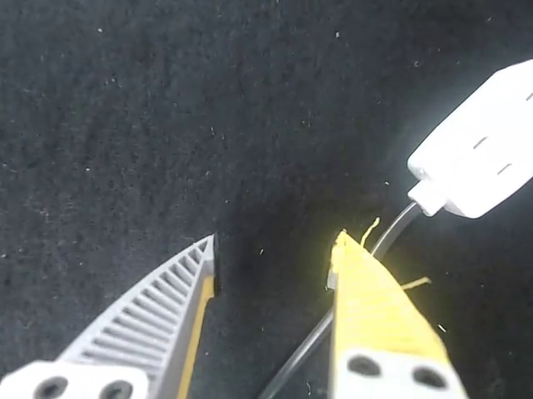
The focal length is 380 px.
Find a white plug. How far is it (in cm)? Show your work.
Pixel: (475, 160)
Opposite edges: (454, 110), (523, 185)
Span in the image = √((523 − 454)² + (185 − 110)²) = 102 px
Physical span ≈ 3.2 cm
Distance from the camera = focal length × physical span / span in the image = 380 × 3.2 / 102 = 11.9 cm
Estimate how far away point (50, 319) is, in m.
0.14
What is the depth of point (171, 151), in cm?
13.8
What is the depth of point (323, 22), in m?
0.14
